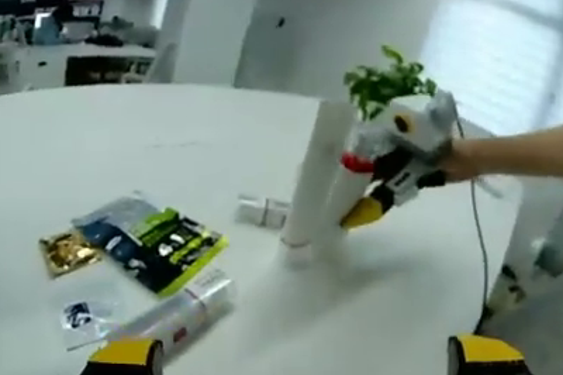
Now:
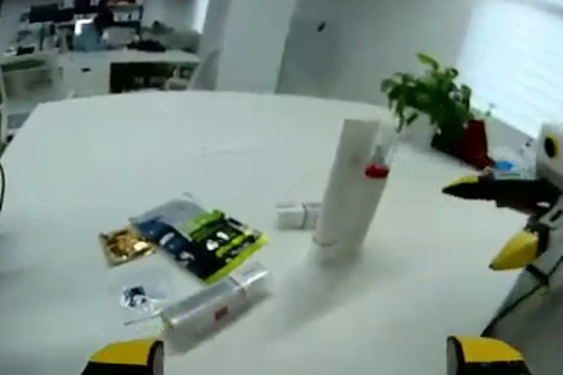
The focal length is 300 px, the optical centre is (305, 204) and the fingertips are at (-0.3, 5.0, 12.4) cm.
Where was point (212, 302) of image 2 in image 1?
[168, 320]
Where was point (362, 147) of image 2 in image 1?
[338, 134]
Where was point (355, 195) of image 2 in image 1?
[329, 187]
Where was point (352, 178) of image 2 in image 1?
[326, 169]
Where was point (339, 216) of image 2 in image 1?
[311, 212]
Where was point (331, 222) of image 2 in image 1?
[302, 218]
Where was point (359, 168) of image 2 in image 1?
[334, 158]
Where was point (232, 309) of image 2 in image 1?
[191, 329]
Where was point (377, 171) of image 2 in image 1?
[354, 161]
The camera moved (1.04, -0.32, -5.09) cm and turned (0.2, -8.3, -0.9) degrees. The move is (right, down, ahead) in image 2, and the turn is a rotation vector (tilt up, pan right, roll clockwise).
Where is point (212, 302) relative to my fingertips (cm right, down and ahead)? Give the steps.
Same point in image 1: (168, 320)
Lens distortion: too large to triangulate
Depth by eye: about 26.0 cm
Right of the camera: about -8.7 cm
Down from the camera: about 9.0 cm
Offset = (right, down, depth) - fingertips = (-8.7, 9.0, 26.0) - (-0.3, 5.0, 12.4) = (-8.4, 4.0, 13.6) cm
Between the fingers? no
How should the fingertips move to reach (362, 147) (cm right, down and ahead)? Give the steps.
Same point in image 1: (338, 134)
Lens distortion: small
Corrected for the turn = (338, 134) rotated by (-0.2, 8.3, 0.9) degrees = (384, 134)
Disparity in x = 384 - 362 = 22 px
Pixels from centre = 384 - 305 = 79 px
Depth = (focal length * move right - pixels from centre * move ahead) / disparity = (300 * 1.04 - 79 * (-5.09)) / 22 = (312 - (-402.11)) / 22 = 714.11 / 22 = 32.5 cm
Right of the camera: about 6.3 cm
Down from the camera: about -6.4 cm
Offset = (right, down, depth) - fingertips = (6.3, -6.4, 32.5) - (-0.3, 5.0, 12.4) = (6.6, -11.4, 20.1) cm
Between the fingers? no
